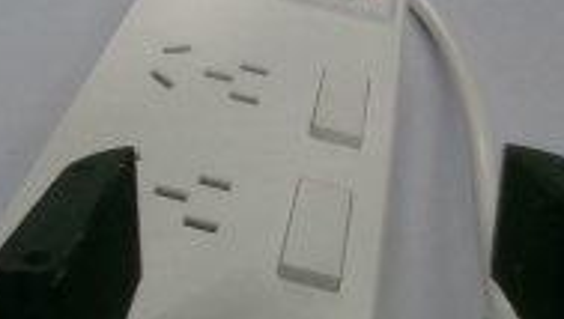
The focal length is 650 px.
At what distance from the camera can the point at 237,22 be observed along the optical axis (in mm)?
199

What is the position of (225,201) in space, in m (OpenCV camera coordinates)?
(-0.014, 0.010, 0.153)

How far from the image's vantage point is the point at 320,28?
8.02 inches

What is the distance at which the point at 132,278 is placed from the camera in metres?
0.092

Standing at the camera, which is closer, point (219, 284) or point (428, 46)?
point (219, 284)

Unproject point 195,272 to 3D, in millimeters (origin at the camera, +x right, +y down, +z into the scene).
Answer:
(-19, 24, 140)

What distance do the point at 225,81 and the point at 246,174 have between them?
34mm

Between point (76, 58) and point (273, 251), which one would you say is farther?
point (76, 58)

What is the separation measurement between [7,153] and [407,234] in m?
0.117

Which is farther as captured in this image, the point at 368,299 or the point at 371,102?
the point at 371,102

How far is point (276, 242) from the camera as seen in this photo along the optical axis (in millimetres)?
148

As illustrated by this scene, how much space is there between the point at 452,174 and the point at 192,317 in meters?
0.106

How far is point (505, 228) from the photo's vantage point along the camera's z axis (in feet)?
0.335

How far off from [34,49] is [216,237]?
0.110 m

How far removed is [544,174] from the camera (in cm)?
9.3

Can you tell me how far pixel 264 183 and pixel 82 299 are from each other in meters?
0.090

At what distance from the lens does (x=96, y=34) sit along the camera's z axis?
8.76 inches

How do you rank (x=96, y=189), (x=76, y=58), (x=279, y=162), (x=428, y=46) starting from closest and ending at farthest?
(x=96, y=189)
(x=279, y=162)
(x=76, y=58)
(x=428, y=46)

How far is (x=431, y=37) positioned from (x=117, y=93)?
0.134m

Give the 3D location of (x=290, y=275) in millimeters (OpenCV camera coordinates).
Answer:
(2, 26, 143)

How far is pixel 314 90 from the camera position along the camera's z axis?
7.24 inches

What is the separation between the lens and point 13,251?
6.7cm

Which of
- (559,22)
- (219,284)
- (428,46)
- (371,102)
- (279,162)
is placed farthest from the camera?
(559,22)
